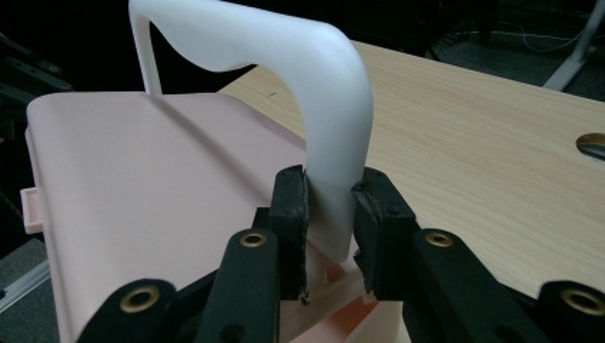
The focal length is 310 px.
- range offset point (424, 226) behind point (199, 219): 20cm
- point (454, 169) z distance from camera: 37cm
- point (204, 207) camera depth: 13cm
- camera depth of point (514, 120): 40cm
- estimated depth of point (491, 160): 37cm
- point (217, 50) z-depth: 11cm
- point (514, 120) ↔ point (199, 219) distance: 43cm
